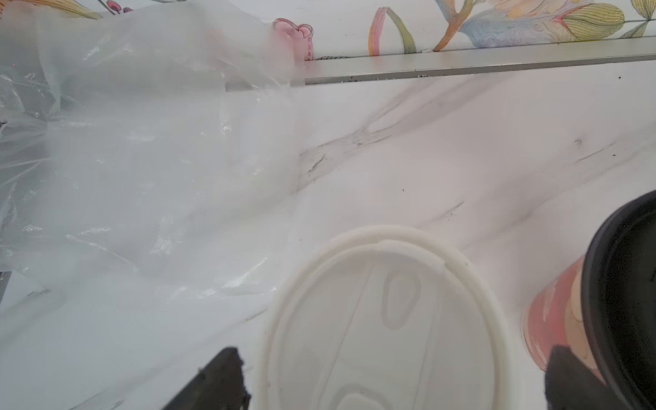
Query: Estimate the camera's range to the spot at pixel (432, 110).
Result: around 334 mm
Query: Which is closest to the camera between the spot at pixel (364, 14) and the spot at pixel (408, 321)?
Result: the spot at pixel (408, 321)
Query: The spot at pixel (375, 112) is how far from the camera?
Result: around 347 mm
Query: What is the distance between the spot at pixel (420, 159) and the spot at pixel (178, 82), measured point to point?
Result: around 223 mm
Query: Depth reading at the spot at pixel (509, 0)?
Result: around 311 mm
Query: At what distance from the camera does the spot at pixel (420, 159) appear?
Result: around 322 mm
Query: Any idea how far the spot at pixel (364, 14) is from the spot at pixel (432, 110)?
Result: around 111 mm
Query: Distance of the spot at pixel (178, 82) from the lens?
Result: around 349 mm
